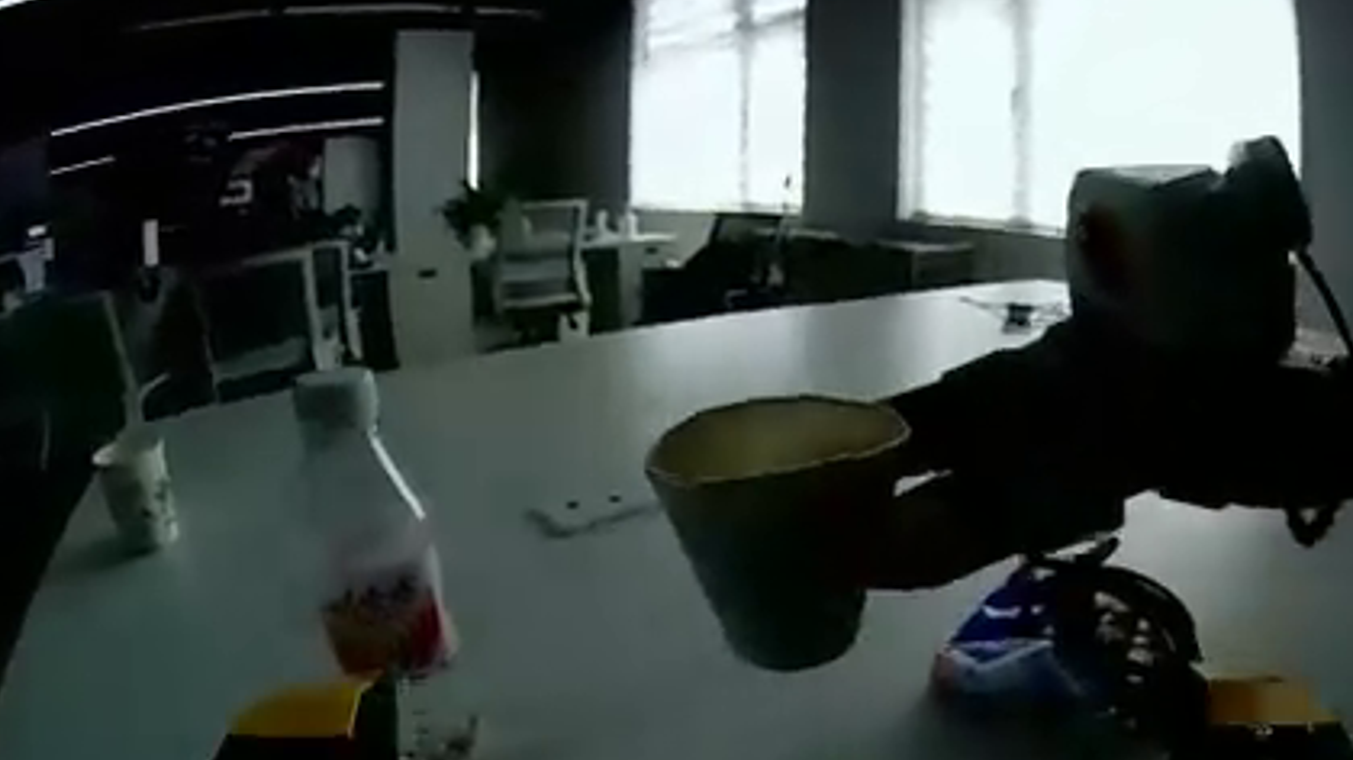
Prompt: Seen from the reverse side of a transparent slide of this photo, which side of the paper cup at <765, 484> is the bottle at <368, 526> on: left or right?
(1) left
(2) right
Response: 2

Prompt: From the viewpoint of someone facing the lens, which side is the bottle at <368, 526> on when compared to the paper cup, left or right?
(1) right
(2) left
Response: 1

